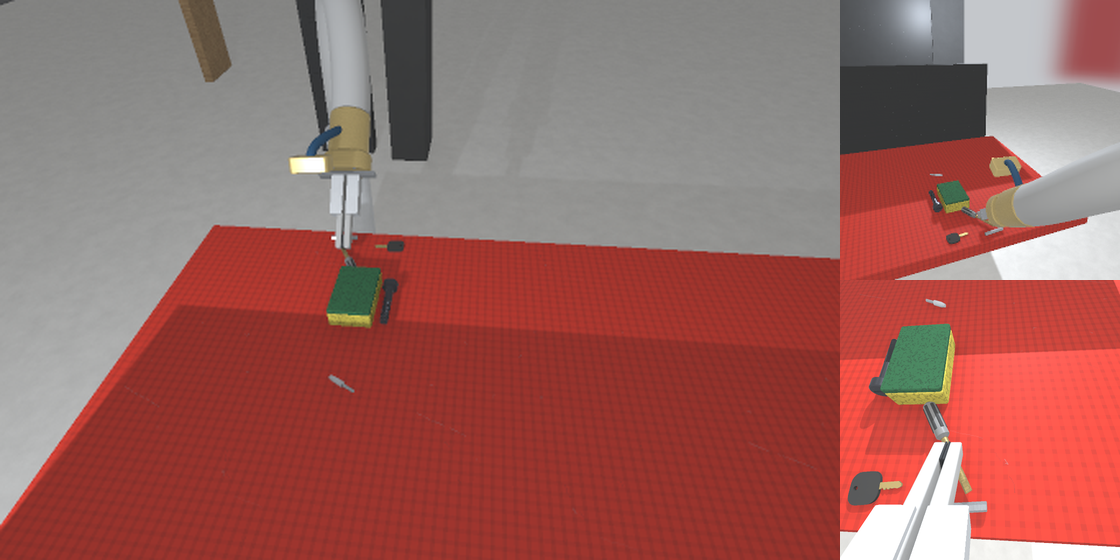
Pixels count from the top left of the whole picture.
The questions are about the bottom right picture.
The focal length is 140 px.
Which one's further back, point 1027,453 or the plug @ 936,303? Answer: the plug @ 936,303
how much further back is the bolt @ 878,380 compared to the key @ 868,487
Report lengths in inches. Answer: 0.9 inches
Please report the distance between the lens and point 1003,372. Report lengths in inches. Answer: 6.8 inches
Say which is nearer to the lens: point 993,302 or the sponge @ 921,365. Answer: the sponge @ 921,365
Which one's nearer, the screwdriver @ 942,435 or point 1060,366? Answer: the screwdriver @ 942,435
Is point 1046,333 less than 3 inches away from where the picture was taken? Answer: no
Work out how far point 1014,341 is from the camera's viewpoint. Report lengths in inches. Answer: 7.6 inches
